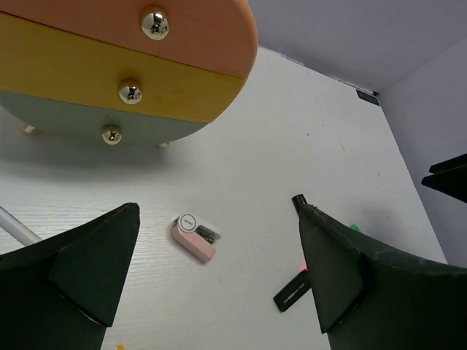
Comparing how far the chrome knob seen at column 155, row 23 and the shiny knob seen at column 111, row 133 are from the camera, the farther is the shiny knob.
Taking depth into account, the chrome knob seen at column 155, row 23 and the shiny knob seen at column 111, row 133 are 14.8 centimeters apart.
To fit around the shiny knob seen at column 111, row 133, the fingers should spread 2.1 centimeters.
